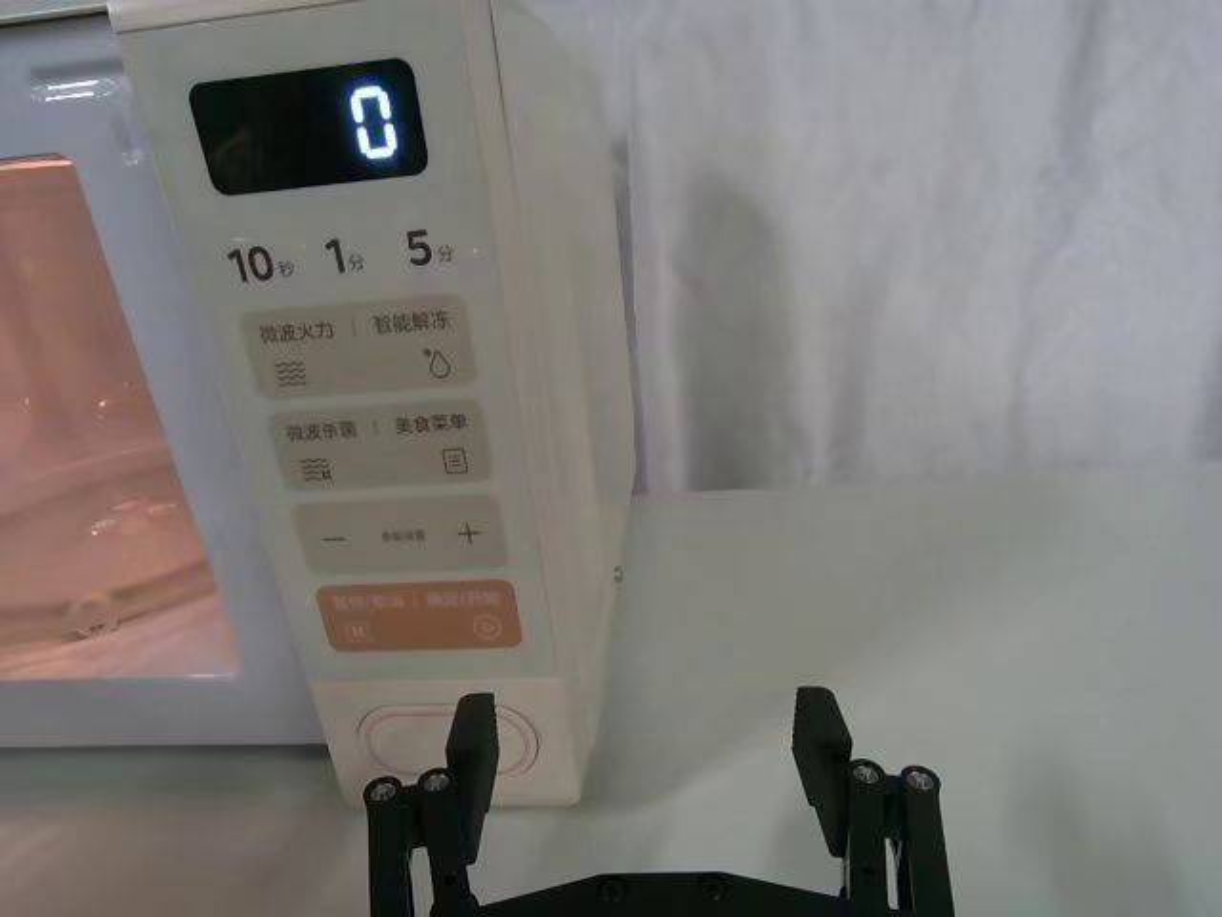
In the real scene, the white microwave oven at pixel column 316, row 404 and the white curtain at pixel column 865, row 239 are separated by 41.2 centimeters, point to point.
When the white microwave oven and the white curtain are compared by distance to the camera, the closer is the white microwave oven.
